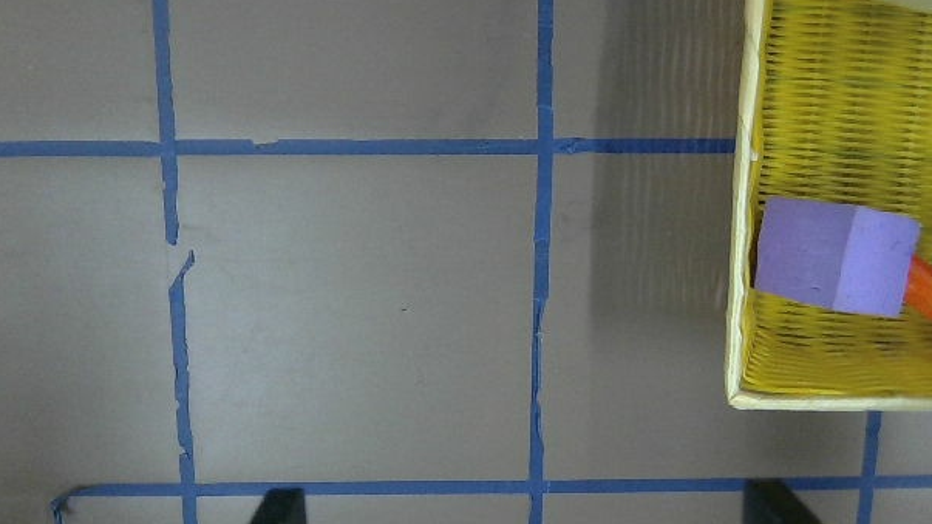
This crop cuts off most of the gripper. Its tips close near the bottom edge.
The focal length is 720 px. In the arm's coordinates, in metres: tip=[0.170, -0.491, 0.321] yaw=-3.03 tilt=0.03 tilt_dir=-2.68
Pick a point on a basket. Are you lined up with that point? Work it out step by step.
Basket: pixel (850, 78)
Going straight down, the gripper lands at: (477, 283)
Gap right in the picture ~ 0.238 m
Gap up in the picture ~ 0.128 m
Picture right, in the arm's axes = (cos(yaw), sin(yaw)) = (cos(-3.03), sin(-3.03)) = (-0.994, -0.111)
Picture up, in the arm's axes = (-sin(yaw), cos(yaw)) = (0.111, -0.994)
Move = gap right * picture right + gap up * picture up = 0.238 * (-0.994, -0.111) + 0.128 * (0.111, -0.994) = (-0.222, -0.154) m
Target = tip + move = (0.170, -0.491) + (-0.222, -0.154) = (-0.052, -0.645) m
Length of the move = sqrt((-0.222)**2 + (-0.154)**2) = 0.270 m
Lined up (within 0.02 m)? 0.270 >= 0.02, so no
